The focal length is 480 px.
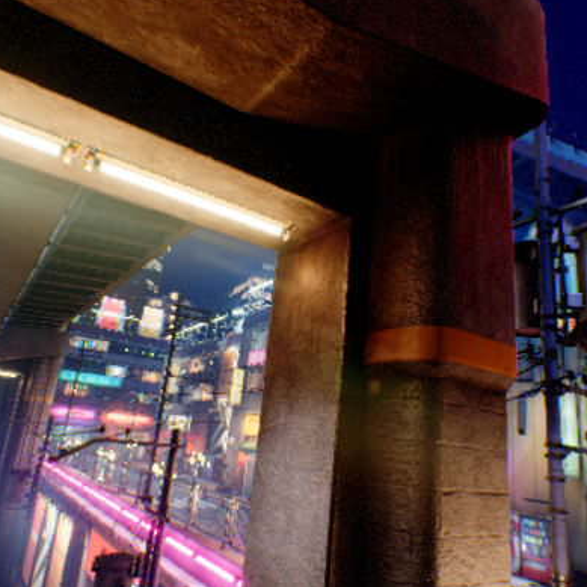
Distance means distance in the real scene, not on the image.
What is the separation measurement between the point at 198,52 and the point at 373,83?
64.7 inches

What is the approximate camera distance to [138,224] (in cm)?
1349

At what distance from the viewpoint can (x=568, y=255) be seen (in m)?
19.2

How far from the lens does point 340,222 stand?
5.60 meters

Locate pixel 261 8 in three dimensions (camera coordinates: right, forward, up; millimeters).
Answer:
(-236, 3683, 2137)

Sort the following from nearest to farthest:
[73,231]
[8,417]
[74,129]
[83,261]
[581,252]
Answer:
[74,129]
[581,252]
[73,231]
[83,261]
[8,417]

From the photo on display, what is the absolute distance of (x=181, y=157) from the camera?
15.1 ft

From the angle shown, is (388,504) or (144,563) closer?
(388,504)

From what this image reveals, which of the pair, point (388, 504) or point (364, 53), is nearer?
point (364, 53)

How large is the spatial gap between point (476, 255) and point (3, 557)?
1329 inches

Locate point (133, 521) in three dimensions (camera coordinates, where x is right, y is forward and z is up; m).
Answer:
(-5.80, 17.40, -8.29)

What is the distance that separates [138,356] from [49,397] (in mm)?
36647

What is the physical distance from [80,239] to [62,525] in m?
14.3

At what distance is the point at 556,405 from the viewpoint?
23.7 feet

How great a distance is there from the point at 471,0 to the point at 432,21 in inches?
34.3

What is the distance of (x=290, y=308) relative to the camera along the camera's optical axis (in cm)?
605

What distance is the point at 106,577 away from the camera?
997cm

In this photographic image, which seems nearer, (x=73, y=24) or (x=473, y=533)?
(x=73, y=24)

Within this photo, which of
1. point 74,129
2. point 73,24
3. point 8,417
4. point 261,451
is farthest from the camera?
point 8,417

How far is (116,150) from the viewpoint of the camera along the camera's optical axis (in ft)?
15.1

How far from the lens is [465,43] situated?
15.6 ft

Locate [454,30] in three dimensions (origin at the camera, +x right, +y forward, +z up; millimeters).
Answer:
(1553, 4682, 2515)

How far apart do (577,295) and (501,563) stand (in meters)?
4.70
